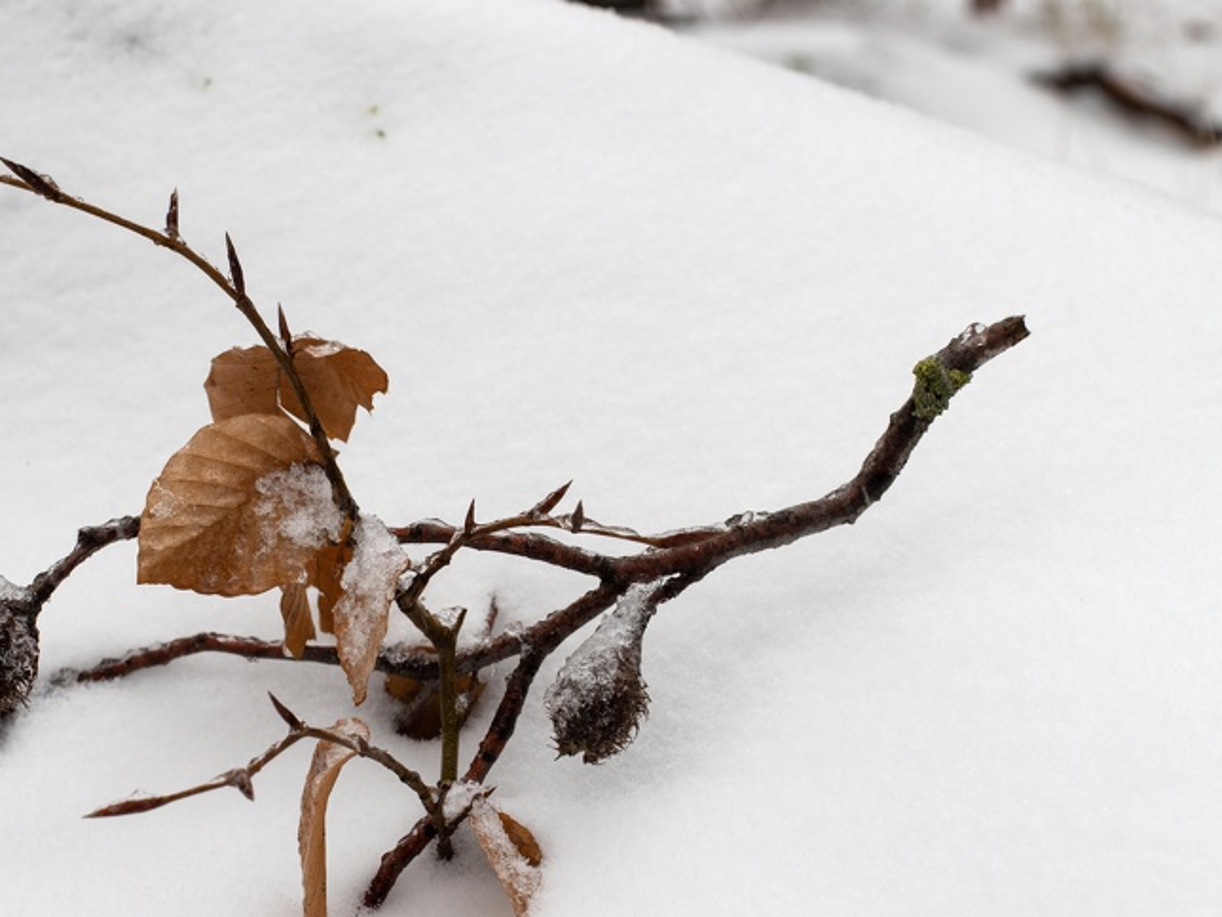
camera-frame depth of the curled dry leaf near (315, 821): 31.4cm
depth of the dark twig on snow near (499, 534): 35.5cm
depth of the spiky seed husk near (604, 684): 32.0cm
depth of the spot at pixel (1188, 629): 33.8cm
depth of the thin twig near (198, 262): 30.4cm
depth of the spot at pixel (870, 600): 36.1cm
